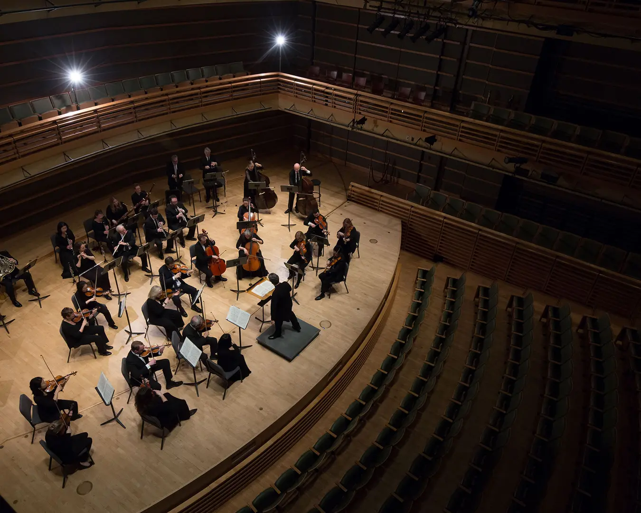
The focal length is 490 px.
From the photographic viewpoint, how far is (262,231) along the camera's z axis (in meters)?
12.2

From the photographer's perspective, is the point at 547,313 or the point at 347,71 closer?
the point at 547,313

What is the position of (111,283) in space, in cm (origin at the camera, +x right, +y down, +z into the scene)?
(-444, 58, 1035)

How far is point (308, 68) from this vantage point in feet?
50.4

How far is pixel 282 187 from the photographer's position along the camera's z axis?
11.8 metres

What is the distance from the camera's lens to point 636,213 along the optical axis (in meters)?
11.7

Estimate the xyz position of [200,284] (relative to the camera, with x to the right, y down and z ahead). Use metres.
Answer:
(-2.58, 0.60, 10.45)

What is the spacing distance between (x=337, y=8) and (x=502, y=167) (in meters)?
7.18

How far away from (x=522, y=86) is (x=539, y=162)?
2.32 meters

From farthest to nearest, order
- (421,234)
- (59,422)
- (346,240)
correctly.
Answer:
(421,234)
(346,240)
(59,422)

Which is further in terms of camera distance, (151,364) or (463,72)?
(463,72)

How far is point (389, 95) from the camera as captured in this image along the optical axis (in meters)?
14.5

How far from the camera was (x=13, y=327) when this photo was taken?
910 centimetres

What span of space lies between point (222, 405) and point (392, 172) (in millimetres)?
9858

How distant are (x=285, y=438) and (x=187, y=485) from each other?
5.68ft

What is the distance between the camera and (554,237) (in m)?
11.8

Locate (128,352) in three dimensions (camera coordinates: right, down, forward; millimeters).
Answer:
(-3165, 1588, 8047)

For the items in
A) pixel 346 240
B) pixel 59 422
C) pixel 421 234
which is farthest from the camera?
pixel 421 234

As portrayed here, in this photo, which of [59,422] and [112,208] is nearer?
[59,422]

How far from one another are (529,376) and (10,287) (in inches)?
406

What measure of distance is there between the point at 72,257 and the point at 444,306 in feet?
26.9

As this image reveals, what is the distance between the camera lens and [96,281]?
9.50 m

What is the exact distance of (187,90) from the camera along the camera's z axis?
1287 cm
